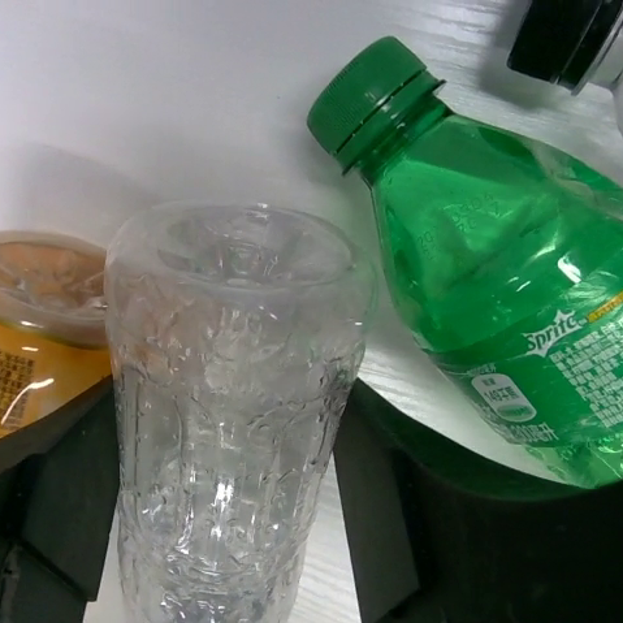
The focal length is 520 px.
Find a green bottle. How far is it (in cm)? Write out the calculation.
Pixel: (522, 260)
Opposite edges: (419, 344), (603, 177)
Size in pixels = √((603 - 419)² + (344 - 177)²) = 248 px
Actual size ≈ 5.6 cm
Distance = focal length · actual size / size in pixels = 520 · 5.6 / 248 = 11.7 cm
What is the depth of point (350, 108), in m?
0.12
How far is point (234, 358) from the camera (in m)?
0.11
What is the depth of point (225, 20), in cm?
15.6
